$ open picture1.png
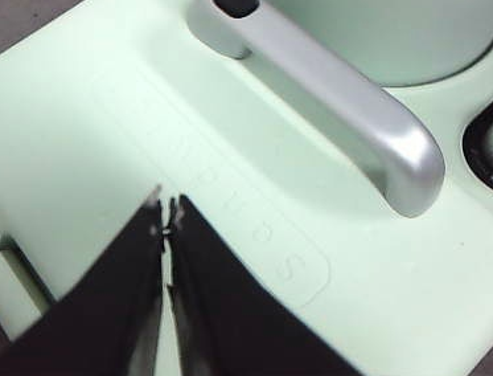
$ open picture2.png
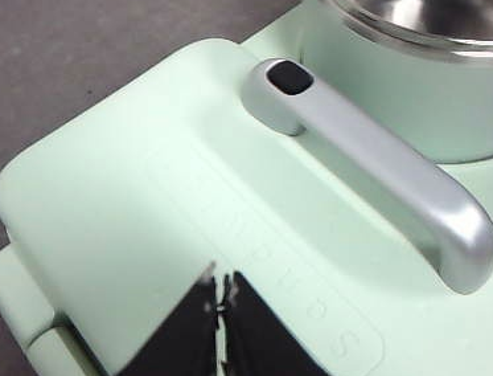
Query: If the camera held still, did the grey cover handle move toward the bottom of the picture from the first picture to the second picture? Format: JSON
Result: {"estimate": "yes"}
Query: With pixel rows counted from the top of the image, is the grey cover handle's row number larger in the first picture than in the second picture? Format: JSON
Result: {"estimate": "no"}
